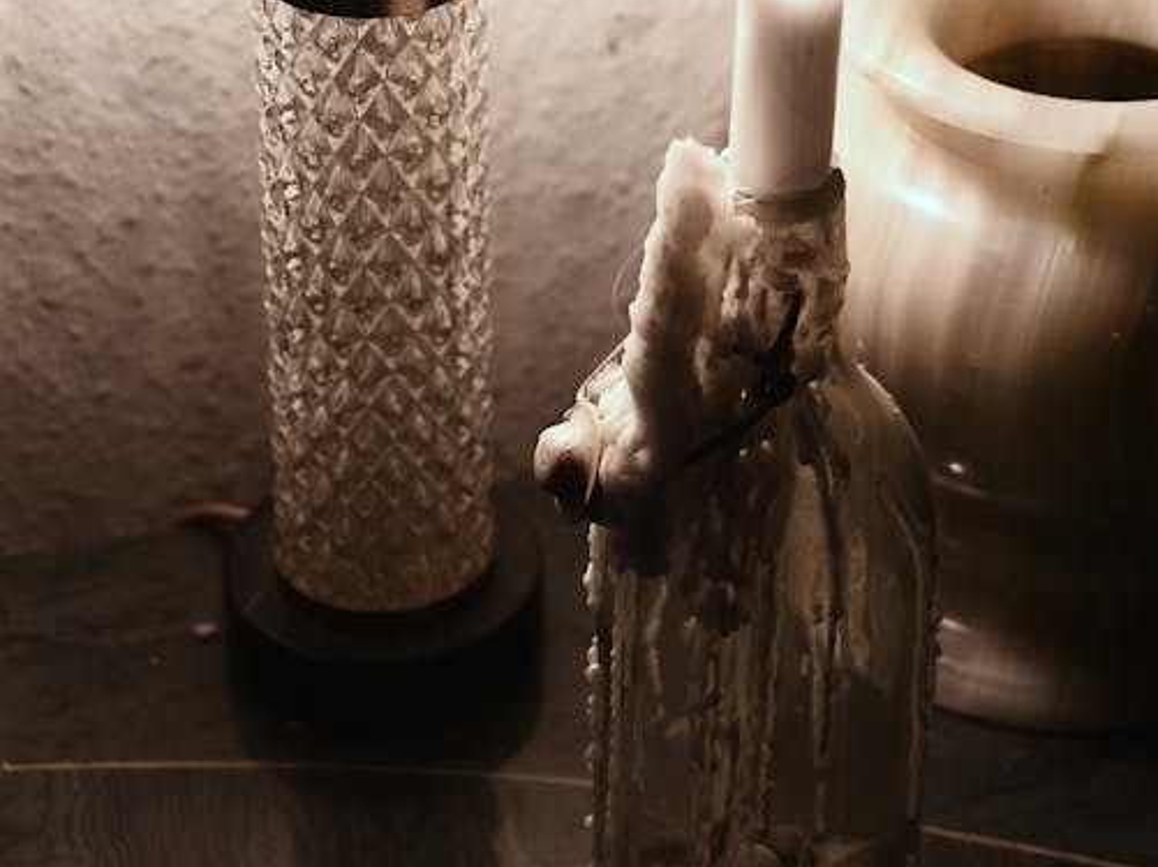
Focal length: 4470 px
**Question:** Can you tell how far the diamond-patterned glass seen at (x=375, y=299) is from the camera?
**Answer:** Depth: 102.6 cm.

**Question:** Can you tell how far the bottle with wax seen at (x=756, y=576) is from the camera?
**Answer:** Depth: 95.1 cm.

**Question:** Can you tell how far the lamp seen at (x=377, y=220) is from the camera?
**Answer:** Depth: 101.6 cm.

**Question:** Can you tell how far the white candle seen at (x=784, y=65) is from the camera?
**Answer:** Depth: 92.2 cm.

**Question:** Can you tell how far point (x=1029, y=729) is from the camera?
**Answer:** Depth: 106.6 cm.

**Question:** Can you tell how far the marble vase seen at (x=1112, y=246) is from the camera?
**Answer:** Depth: 100.3 cm.

